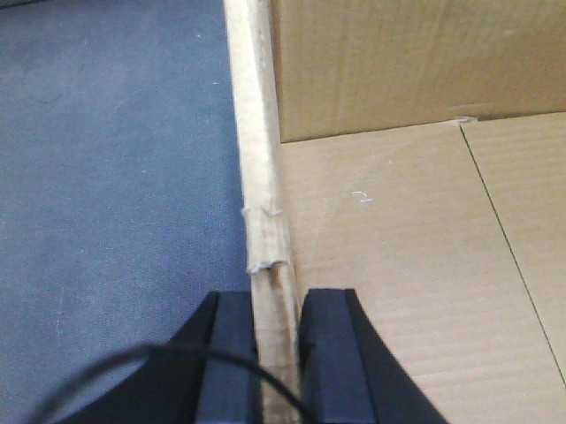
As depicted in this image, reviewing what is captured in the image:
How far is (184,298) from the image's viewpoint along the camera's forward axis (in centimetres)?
43.5

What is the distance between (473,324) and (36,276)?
42.0 cm

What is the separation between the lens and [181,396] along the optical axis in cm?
6.8

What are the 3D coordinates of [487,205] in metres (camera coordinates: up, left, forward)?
(-0.009, -0.152, 0.311)

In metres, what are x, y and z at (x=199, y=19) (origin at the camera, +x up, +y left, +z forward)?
(0.270, 0.114, 0.683)

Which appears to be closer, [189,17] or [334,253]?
[334,253]

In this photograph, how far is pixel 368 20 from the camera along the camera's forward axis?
24.4 centimetres

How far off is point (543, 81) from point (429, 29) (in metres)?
0.115

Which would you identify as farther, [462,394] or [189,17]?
[189,17]

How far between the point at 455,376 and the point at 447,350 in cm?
1.5

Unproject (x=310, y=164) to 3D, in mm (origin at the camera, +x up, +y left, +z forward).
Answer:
(21, -29, 330)

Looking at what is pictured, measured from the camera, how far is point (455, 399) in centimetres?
25.2

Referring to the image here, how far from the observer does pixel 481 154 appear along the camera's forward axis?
0.331m

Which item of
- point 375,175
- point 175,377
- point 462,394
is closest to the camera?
point 175,377

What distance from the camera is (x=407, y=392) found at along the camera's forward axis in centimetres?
7.1

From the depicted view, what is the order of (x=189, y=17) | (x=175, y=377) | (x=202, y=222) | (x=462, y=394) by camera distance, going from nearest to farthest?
(x=175, y=377), (x=462, y=394), (x=202, y=222), (x=189, y=17)

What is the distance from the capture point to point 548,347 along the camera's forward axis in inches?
10.42

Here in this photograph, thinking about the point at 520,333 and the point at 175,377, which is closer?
the point at 175,377

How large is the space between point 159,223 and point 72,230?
0.098 meters

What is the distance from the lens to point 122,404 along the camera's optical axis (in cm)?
6.6

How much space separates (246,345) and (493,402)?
8.98 inches

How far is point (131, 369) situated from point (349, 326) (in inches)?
8.27

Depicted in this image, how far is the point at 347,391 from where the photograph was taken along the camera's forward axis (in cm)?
7.2
